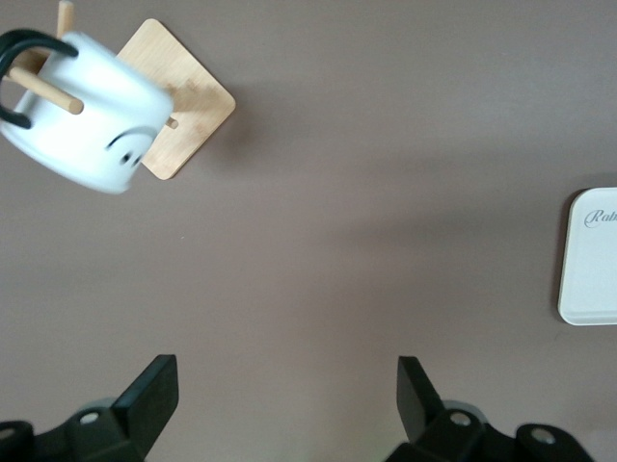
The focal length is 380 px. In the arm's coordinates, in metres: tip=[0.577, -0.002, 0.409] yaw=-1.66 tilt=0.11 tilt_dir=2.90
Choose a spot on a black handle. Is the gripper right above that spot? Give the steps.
Black handle: at (15, 40)
Where the gripper would land: (309, 222)
Gap right in the picture ~ -0.167 m
Gap up in the picture ~ 0.168 m
Picture right, in the arm's axes = (cos(yaw), sin(yaw)) = (cos(-1.66), sin(-1.66)) = (-0.089, -0.996)
Picture up, in the arm's axes = (-sin(yaw), cos(yaw)) = (0.996, -0.089)
Move = gap right * picture right + gap up * picture up = -0.167 * (-0.089, -0.996) + 0.168 * (0.996, -0.089) = (0.182, 0.151) m
Goal = tip + move = (0.577, -0.002) + (0.182, 0.151) = (0.759, 0.149) m
Distance to move = sqrt(0.182**2 + 0.151**2) = 0.236 m
Lined up (within 0.02 m)? 0.236 >= 0.02, so no
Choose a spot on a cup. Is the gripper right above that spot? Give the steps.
Cup: at (97, 146)
Where the gripper would land: (309, 222)
Gap right in the picture ~ -0.137 m
Gap up in the picture ~ 0.105 m
Picture right, in the arm's axes = (cos(yaw), sin(yaw)) = (cos(-1.66), sin(-1.66)) = (-0.089, -0.996)
Picture up, in the arm's axes = (-sin(yaw), cos(yaw)) = (0.996, -0.089)
Move = gap right * picture right + gap up * picture up = -0.137 * (-0.089, -0.996) + 0.105 * (0.996, -0.089) = (0.117, 0.127) m
Goal = tip + move = (0.577, -0.002) + (0.117, 0.127) = (0.694, 0.125) m
Distance to move = sqrt(0.117**2 + 0.127**2) = 0.173 m
Lined up (within 0.02 m)? 0.173 >= 0.02, so no
